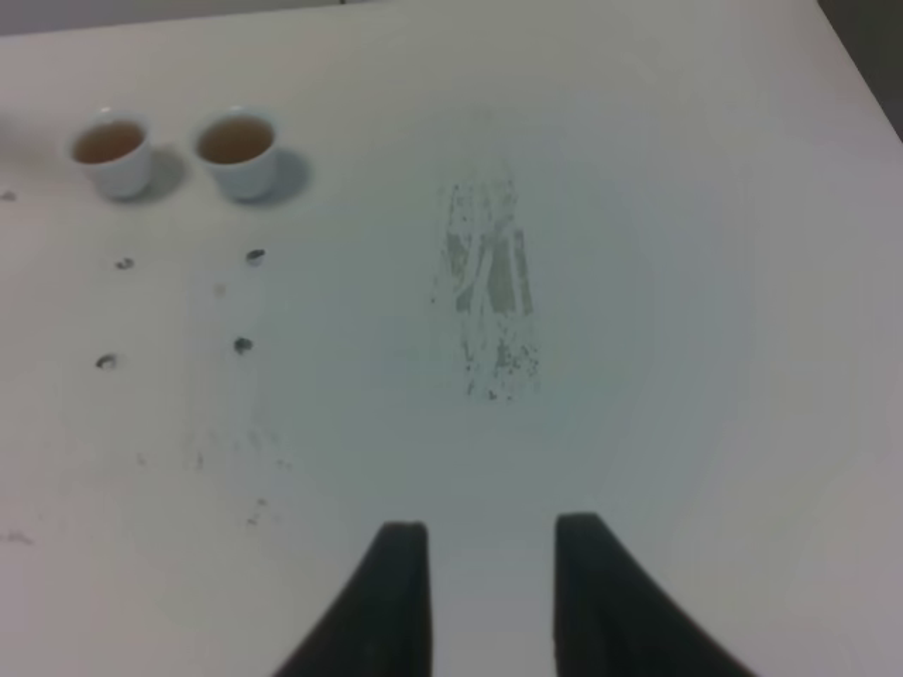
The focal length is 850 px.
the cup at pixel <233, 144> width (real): 4.9cm.
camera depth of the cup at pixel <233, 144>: 52.5cm.
